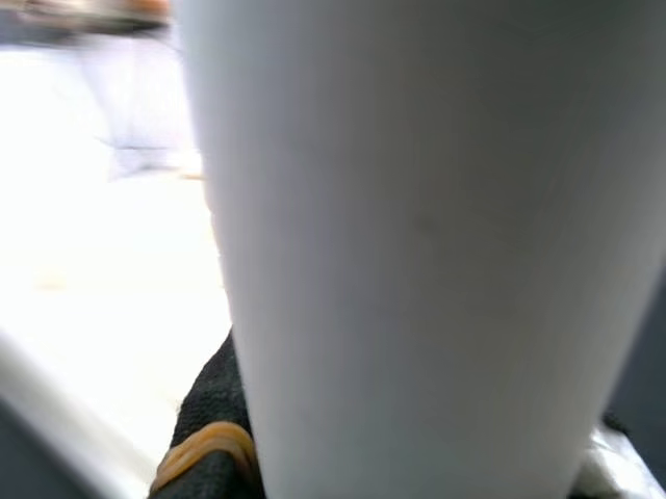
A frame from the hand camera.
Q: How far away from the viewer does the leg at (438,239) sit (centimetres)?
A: 4.7cm.
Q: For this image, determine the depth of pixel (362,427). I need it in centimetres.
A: 6.1cm.
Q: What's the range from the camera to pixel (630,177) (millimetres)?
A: 47mm.
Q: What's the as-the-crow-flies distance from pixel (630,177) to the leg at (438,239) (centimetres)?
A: 2.2cm.
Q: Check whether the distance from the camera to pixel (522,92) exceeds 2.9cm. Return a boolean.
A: True
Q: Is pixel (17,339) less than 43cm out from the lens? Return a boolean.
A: True
